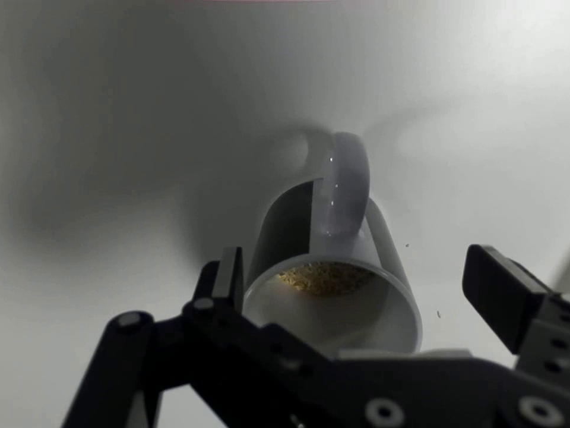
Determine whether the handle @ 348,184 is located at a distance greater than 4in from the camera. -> yes
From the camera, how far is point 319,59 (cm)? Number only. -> 24.0
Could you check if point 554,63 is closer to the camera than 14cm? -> no
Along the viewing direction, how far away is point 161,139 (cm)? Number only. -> 26.8
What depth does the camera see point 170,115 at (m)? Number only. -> 0.261
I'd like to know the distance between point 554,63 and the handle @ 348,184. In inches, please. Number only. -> 5.8
